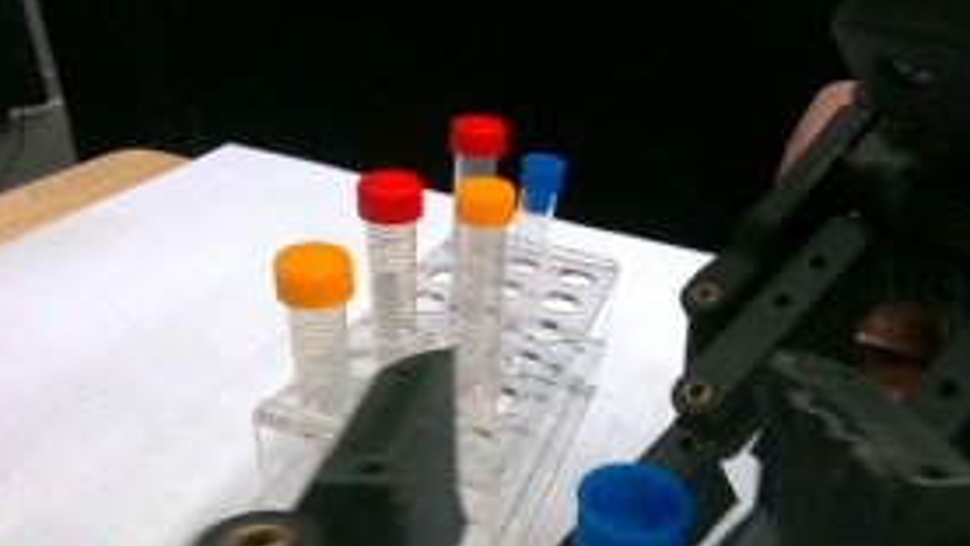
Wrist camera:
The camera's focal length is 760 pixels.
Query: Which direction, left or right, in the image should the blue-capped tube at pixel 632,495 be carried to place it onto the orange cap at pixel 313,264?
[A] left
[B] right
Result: A
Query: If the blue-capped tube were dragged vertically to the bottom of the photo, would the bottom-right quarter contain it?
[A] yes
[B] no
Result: A
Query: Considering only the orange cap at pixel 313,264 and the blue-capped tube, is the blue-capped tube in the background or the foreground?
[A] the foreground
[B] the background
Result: A
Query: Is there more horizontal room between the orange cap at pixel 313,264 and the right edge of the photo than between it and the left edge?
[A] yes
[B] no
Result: A
